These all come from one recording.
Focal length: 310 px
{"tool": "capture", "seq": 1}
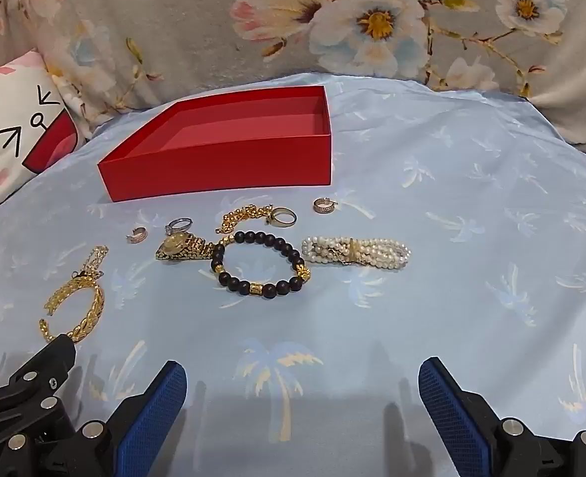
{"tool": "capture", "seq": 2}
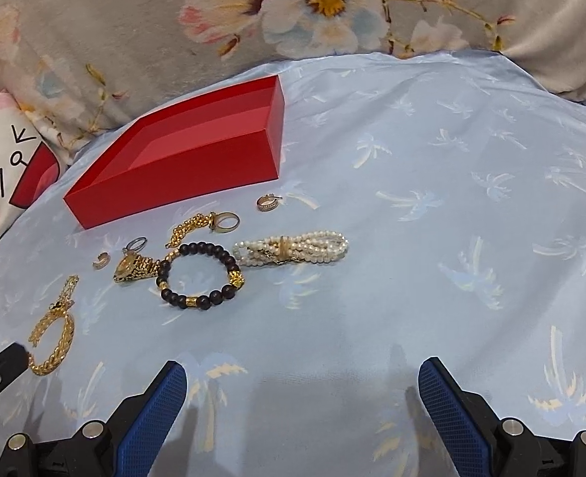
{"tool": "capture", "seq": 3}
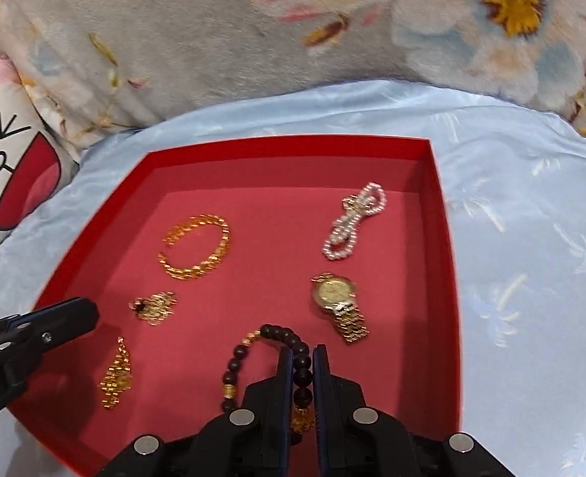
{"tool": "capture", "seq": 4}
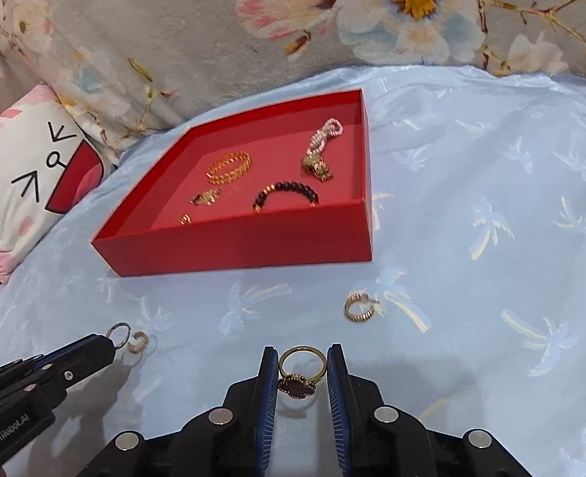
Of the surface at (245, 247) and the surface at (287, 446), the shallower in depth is the surface at (287, 446).
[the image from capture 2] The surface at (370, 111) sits 13 inches from the camera.
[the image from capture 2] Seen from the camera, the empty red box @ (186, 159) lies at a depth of 10 inches.
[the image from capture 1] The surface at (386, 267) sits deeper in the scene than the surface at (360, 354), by 2 inches.
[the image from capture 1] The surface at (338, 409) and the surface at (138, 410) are 3 inches apart.
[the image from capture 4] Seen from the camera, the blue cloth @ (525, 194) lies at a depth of 8 inches.
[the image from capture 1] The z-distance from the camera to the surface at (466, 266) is 7 inches.
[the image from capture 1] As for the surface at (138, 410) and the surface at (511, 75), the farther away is the surface at (511, 75).
